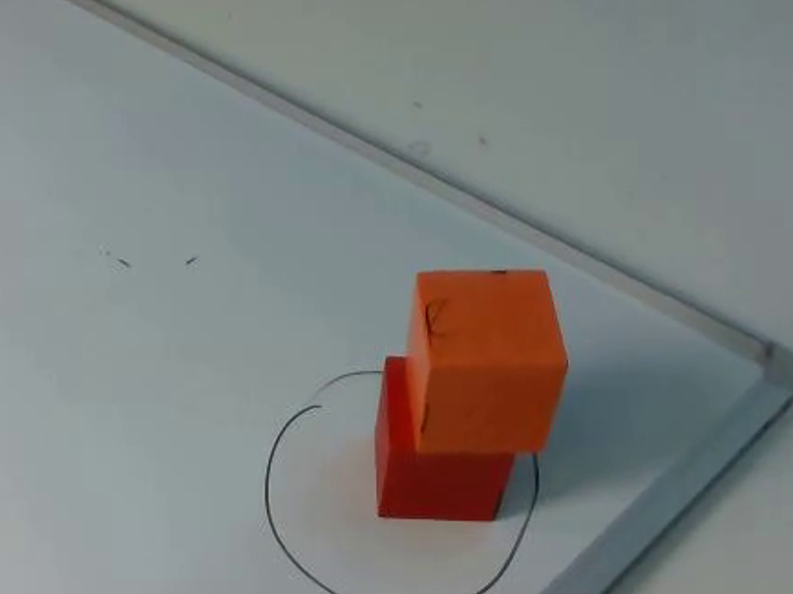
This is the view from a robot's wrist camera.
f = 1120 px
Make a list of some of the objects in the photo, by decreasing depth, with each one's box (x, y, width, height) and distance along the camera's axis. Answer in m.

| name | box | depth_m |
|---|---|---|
| orange cube | [375, 356, 138, 165] | 0.463 |
| orange cube | [407, 270, 161, 183] | 0.402 |

